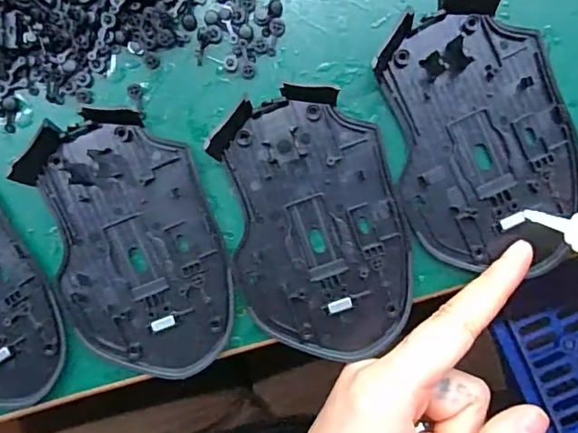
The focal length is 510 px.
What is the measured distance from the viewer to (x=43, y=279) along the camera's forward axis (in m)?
0.225

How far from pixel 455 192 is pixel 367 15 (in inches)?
3.25

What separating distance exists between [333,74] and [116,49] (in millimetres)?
91

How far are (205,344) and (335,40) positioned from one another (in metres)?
0.142

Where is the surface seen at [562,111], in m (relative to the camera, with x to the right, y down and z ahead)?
(0.113, -0.043, 0.212)

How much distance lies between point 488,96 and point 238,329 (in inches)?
5.75

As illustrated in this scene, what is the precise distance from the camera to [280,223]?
221 millimetres

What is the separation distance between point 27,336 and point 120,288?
4.8cm

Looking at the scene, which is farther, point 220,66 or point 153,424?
point 153,424

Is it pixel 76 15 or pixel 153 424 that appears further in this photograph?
pixel 153 424

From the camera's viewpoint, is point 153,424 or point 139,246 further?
point 153,424

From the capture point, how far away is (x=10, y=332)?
0.227 meters

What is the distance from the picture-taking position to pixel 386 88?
213 millimetres

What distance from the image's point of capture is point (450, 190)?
8.56 inches

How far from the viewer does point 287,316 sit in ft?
0.733

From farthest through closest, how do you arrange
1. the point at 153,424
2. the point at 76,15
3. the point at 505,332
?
1. the point at 505,332
2. the point at 153,424
3. the point at 76,15

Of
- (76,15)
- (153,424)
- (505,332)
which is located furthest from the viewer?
(505,332)

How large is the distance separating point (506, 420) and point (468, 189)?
3.63 inches

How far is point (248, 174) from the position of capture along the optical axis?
21.9 cm

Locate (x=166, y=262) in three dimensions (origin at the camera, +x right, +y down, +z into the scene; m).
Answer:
(-0.053, 0.020, 0.222)

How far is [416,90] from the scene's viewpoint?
0.214 metres

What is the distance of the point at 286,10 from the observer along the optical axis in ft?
0.698

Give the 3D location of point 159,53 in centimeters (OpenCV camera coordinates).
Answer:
(-5.4, -6.8, 21.4)
